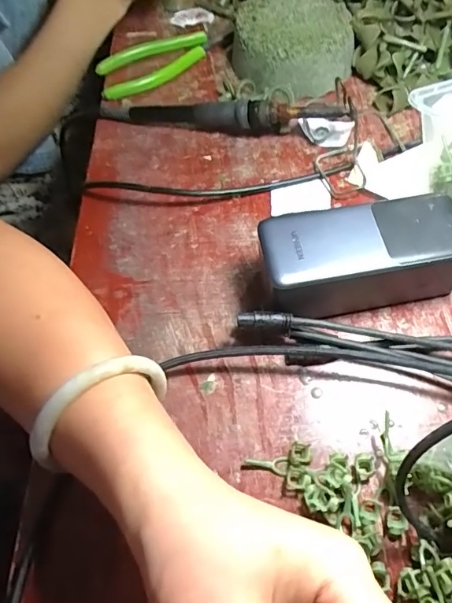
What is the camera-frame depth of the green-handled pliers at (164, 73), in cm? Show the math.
Edge pixels: (103, 97), (232, 29)
Actual size across the line of sight ~ 13.3 cm
Size in the image = sqrt((232 - 103)**2 + (97 - 29)**2) = 146 px
Focal length ~ 470 px
Depth = focal length * actual size / size in the image = 470 * 13.3 / 146 = 42.8 cm
